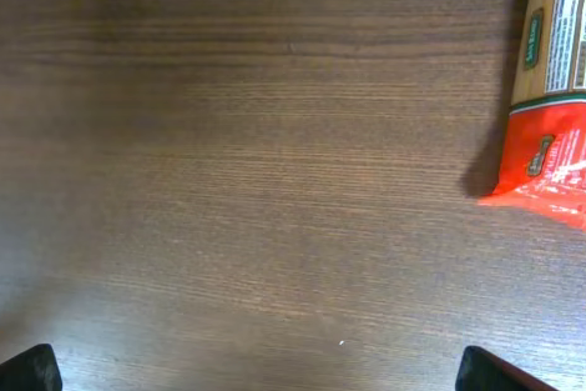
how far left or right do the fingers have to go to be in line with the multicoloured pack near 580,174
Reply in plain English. In the left-right direction, the multicoloured pack near 580,174 is displaced from the claw by 17.0 centimetres to the right.
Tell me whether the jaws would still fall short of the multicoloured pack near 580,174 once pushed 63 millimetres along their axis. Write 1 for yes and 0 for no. 1
